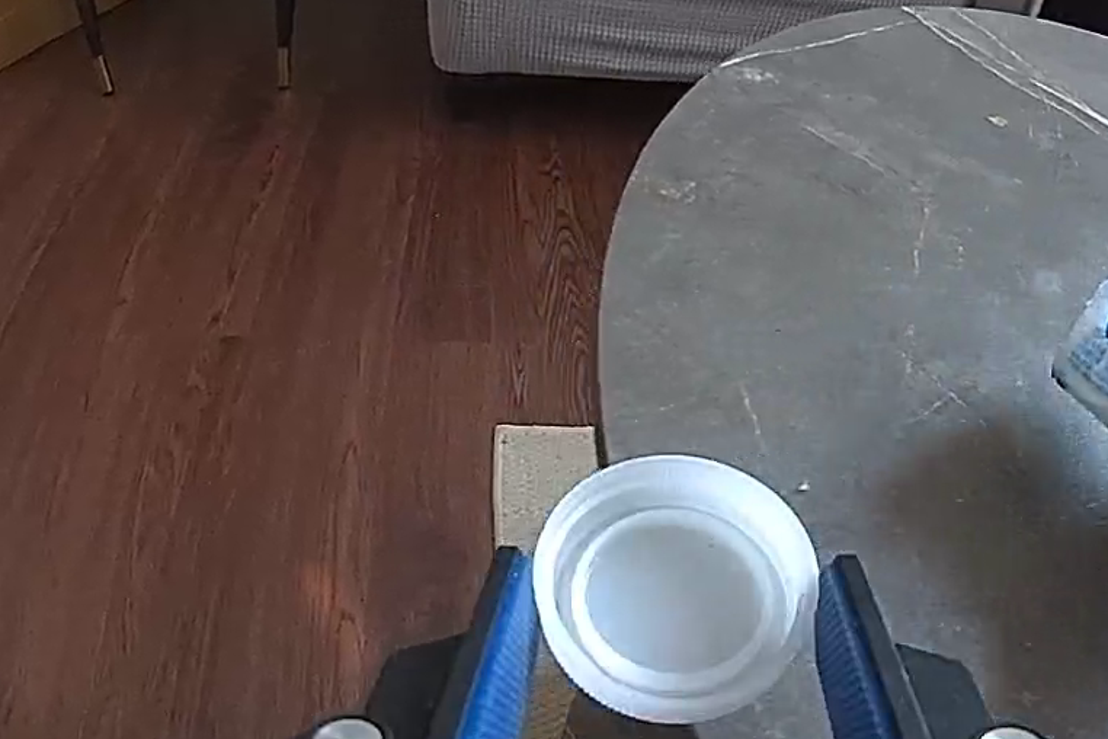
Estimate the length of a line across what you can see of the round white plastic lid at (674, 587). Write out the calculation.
Actual size ≈ 3.9 cm
Edge pixels: (674, 456), (674, 722)
Size in pixels = 722 - 456 = 266 px
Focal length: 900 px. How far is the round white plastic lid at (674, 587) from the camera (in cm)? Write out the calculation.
Depth = focal length × actual size / size in pixels = 900 × 3.9 / 266 = 13.2 cm
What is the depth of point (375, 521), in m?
0.727
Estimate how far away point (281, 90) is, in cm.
115.4
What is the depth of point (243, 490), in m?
0.721
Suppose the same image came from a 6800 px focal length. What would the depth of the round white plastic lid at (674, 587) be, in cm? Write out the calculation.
Depth = focal length × actual size / size in pixels = 6800 × 3.9 / 266 = 99.7 cm
